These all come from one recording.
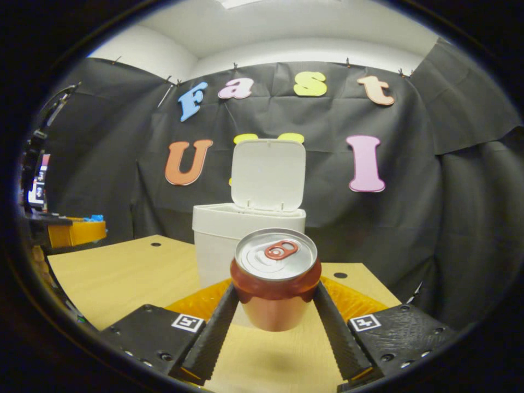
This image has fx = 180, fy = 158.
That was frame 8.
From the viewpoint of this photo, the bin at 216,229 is 27.2 centimeters away.
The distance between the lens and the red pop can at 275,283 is 9.6 centimeters.
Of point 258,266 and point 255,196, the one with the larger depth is point 255,196.
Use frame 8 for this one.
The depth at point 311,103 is 77.4 centimeters.
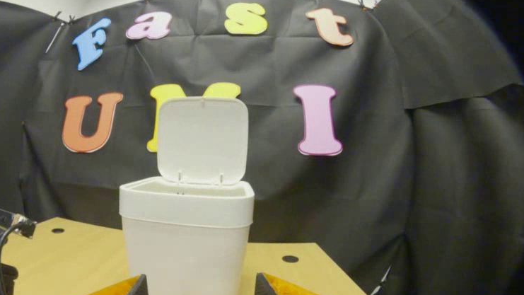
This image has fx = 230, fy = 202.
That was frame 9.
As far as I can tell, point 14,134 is 58.7 centimeters from the camera.
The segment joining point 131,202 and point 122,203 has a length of 1.7 centimeters.
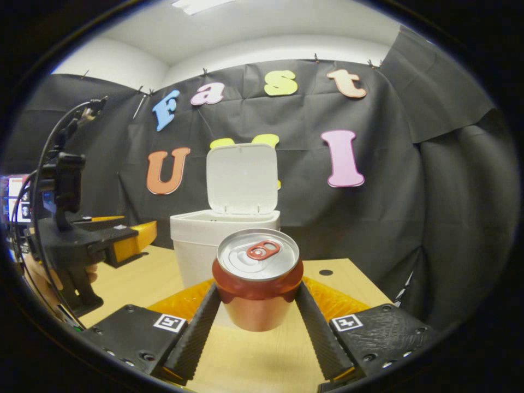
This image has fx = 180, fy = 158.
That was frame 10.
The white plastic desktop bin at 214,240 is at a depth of 26.2 centimeters.
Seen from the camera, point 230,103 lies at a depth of 85.7 centimeters.
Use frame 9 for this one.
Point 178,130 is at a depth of 45.1 centimeters.
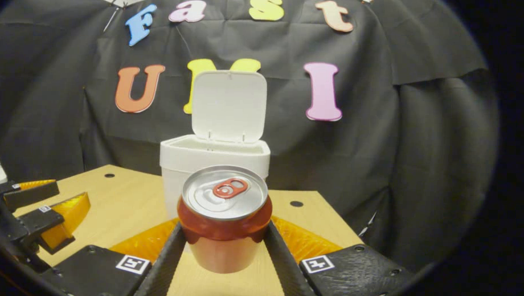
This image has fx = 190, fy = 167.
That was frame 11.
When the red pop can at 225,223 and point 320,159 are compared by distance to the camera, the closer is the red pop can at 225,223.
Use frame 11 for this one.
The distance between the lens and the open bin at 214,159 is 28.1 centimeters.
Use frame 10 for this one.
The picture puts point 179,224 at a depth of 27.4 centimeters.
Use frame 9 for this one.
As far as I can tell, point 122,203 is 26.2 centimeters from the camera.
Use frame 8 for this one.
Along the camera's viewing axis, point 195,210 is 28.7 centimeters out.
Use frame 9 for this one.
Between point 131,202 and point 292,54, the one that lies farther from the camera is point 292,54.
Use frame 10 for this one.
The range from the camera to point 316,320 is 7.2 centimeters.
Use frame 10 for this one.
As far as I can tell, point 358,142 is 67.2 centimeters from the camera.
